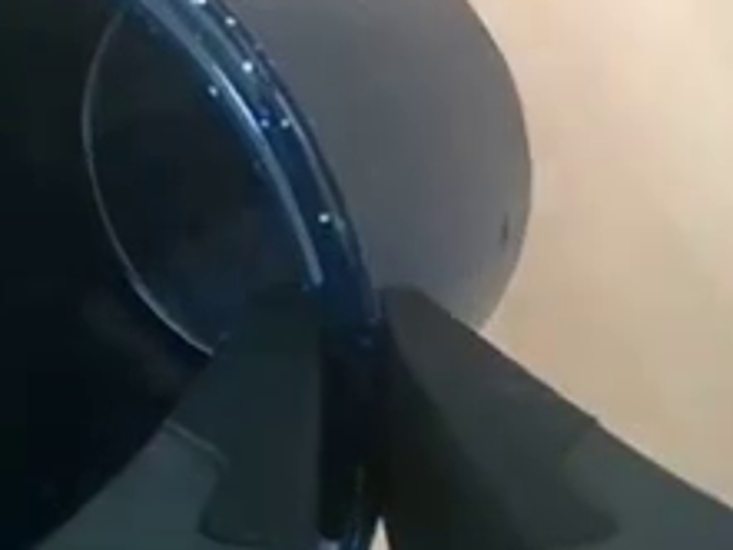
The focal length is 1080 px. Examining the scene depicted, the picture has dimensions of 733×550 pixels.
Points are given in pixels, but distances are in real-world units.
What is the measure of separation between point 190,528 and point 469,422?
0.95 inches

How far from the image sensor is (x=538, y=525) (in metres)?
0.07

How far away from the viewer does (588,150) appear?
0.938 feet

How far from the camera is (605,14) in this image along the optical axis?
271 millimetres

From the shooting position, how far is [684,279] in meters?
0.29

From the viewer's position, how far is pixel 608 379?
30.0 cm

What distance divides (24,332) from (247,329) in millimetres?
88

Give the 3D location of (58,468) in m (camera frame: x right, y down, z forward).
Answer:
(-0.048, 0.030, 0.166)

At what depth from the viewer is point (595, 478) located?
72 millimetres

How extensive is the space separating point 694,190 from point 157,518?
238 millimetres

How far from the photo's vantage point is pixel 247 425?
7.6cm

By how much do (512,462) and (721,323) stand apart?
22.7 centimetres

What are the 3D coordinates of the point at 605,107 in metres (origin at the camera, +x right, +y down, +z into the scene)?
(0.060, -0.043, 0.280)

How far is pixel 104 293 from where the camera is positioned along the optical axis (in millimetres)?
180

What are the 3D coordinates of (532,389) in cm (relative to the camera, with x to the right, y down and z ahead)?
(1.2, 0.8, 8.5)

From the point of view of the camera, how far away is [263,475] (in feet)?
0.23
